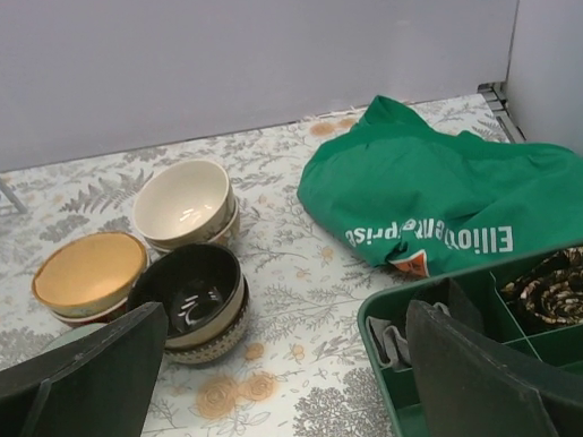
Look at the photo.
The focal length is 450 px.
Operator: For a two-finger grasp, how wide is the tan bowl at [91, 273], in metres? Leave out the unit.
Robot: 0.110
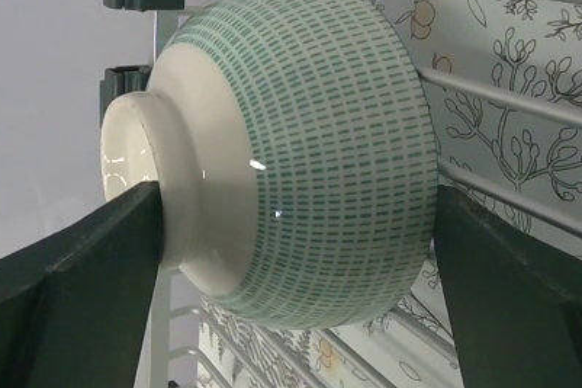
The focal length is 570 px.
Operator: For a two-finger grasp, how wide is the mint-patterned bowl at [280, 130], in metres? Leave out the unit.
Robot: 0.089
